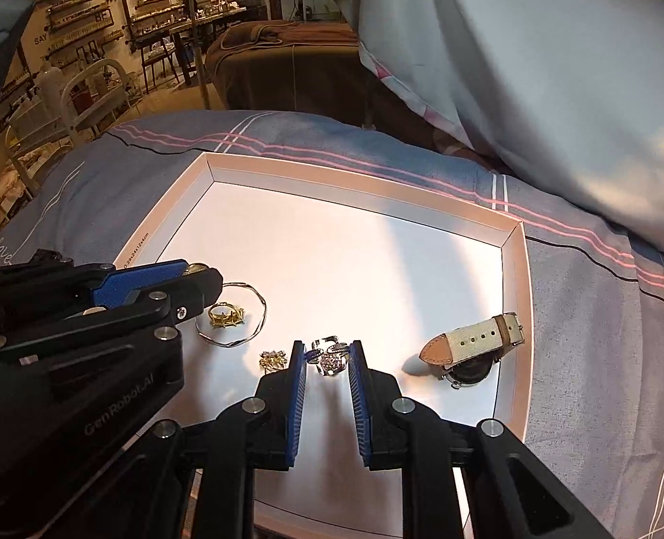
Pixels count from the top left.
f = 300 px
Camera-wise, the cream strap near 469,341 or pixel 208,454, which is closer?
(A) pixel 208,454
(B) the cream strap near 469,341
(A) pixel 208,454
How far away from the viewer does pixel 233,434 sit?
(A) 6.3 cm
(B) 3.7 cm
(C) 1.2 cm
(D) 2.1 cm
(A) 6.3 cm
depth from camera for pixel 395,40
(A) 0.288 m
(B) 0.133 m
(A) 0.288 m
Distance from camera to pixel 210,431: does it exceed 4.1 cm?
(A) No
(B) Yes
(B) Yes
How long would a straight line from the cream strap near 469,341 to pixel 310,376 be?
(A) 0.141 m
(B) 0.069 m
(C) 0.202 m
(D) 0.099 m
(D) 0.099 m
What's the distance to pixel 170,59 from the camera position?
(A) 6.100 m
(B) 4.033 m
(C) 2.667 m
(C) 2.667 m
